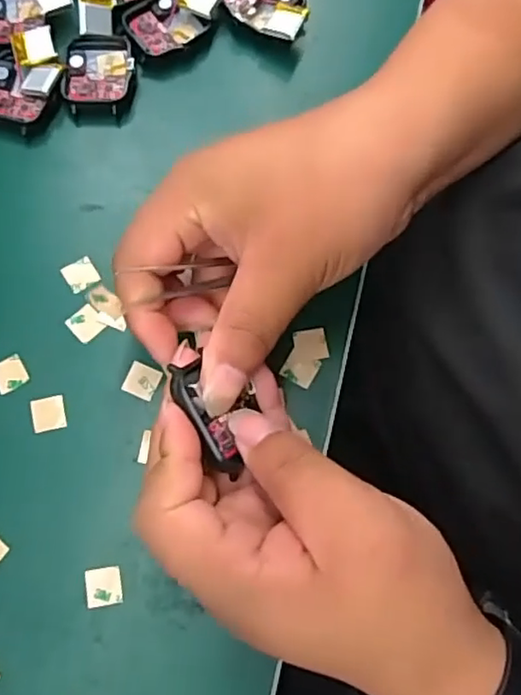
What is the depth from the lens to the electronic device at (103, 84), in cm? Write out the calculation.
Edges: (115, 35), (115, 122)
Real size across the view: about 4.7 cm
Apparent size = 122 - 35 = 87 px
Focal length: about 620 px
Depth = focal length * real size / apparent size = 620 * 4.7 / 87 = 33.5 cm
